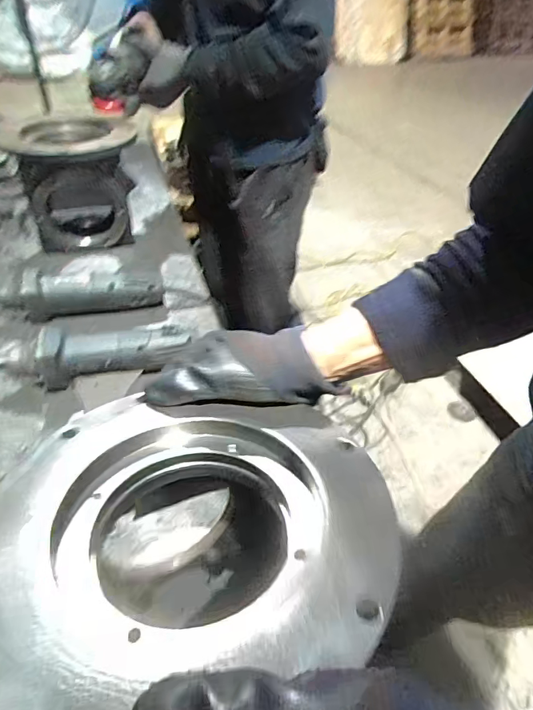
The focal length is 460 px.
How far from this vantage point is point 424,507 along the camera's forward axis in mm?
1293

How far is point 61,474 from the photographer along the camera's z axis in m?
0.29

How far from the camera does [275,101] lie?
33.65 inches

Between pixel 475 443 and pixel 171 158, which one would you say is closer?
pixel 475 443

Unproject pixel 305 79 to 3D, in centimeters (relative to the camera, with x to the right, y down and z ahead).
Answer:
(7.2, -50.3, 82.4)

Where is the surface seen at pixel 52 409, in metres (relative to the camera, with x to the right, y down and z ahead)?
(-0.271, 0.069, 0.585)

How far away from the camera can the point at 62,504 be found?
0.932ft

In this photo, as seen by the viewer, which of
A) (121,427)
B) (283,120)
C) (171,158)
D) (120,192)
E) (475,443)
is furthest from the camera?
(171,158)

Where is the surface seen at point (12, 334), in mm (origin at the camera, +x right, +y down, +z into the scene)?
(-367, -30, 665)

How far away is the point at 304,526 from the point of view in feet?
0.89

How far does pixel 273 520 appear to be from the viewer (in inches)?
17.60

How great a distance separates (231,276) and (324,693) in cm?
96.7

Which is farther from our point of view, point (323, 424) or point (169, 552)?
point (169, 552)

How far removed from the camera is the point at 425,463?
1386mm

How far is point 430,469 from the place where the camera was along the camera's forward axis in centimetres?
137.7

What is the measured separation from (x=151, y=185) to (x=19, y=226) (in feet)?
0.96

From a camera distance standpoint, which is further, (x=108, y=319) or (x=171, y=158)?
(x=171, y=158)

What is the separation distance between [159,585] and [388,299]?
0.31 metres

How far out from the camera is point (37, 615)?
22.7 cm

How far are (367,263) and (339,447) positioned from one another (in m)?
1.87

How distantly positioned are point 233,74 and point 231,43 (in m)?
0.05

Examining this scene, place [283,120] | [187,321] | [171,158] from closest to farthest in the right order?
[187,321], [283,120], [171,158]

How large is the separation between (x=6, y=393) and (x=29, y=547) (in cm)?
39.8
